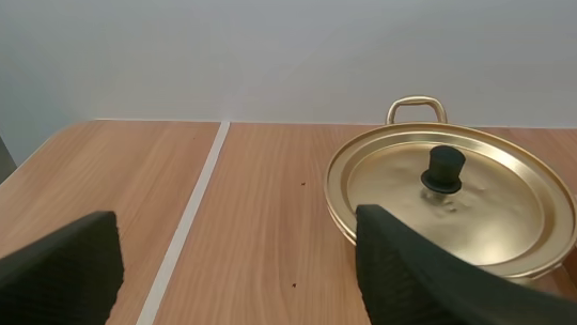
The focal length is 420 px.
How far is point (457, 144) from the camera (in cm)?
34.9
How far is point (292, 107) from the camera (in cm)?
51.2
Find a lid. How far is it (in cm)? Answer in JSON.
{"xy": [467, 188], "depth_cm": 29.1}
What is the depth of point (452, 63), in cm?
45.8
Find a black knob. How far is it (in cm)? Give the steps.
Position in the image: (446, 161)
Edges: (437, 191), (453, 148)
Apparent span = sqrt((453 - 437)**2 + (191 - 148)**2) = 46 px
Real span ~ 3.2 cm
Distance from the camera = focal length * real span / apparent span = 420 * 3.2 / 46 = 29.2 cm
